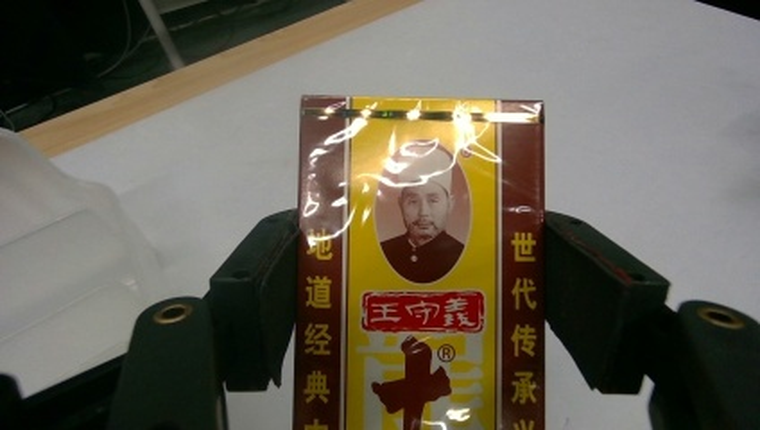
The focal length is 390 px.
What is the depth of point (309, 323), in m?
0.083
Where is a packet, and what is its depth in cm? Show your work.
Position in the image: (420, 318)
Endpoints: (300, 263), (542, 263)
Apparent size = 542 - 300 = 242 px
Actual size: about 5.3 cm
Distance from the camera = focal length * actual size / apparent size = 390 * 5.3 / 242 = 8.5 cm
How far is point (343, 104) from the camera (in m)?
0.087
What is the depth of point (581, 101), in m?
0.298
